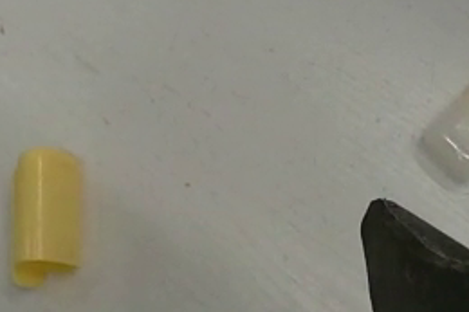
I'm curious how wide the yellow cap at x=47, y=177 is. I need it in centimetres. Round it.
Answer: 2cm.
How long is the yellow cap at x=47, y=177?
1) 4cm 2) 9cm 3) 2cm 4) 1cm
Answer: 1) 4cm
